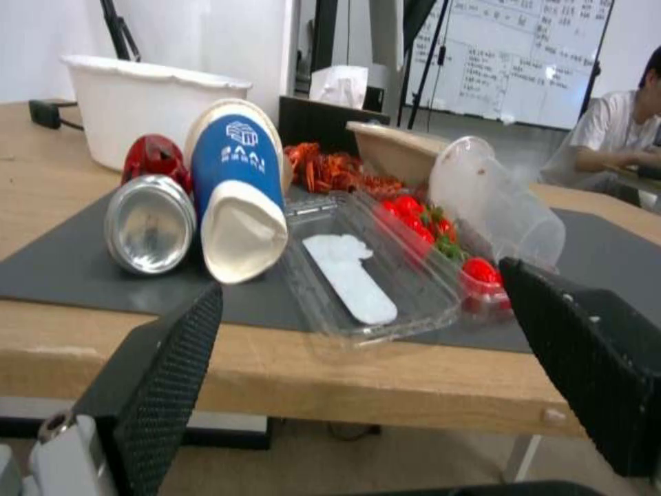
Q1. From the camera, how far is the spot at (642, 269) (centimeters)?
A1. 39.1

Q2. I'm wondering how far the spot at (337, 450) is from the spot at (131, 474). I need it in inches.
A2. 43.8

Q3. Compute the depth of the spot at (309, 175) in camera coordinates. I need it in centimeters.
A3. 44.6

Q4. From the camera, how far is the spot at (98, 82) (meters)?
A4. 0.353

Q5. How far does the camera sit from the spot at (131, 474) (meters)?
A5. 0.068

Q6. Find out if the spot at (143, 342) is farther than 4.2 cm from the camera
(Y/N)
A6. Y

